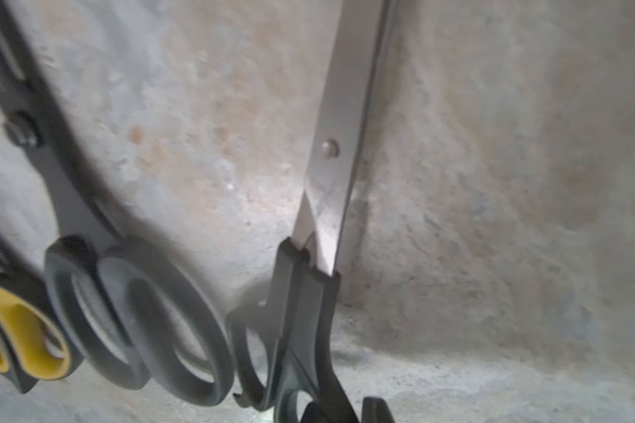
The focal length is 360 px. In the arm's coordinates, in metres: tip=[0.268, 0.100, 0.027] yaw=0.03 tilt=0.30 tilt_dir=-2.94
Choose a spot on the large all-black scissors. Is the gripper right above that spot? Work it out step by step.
Large all-black scissors: at (106, 268)
Going straight down, the gripper lands at: (346, 415)
Offset right in the picture ≈ -0.080 m
Offset up in the picture ≈ 0.022 m
Picture right, in the arm's axes = (cos(yaw), sin(yaw)) = (cos(0.03), sin(0.03)) = (1.000, 0.030)
Picture up, in the arm's axes = (-sin(yaw), cos(yaw)) = (-0.030, 1.000)
Move = offset right · picture right + offset up · picture up = -0.080 · (1.000, 0.030) + 0.022 · (-0.030, 1.000) = (-0.081, 0.020) m
Goal = tip + move = (0.268, 0.100) + (-0.081, 0.020) = (0.187, 0.120) m
Length of the move = √((-0.081)² + 0.020²) = 0.083 m
Lined up (within 0.02 m)? 0.083 ≥ 0.02, so no
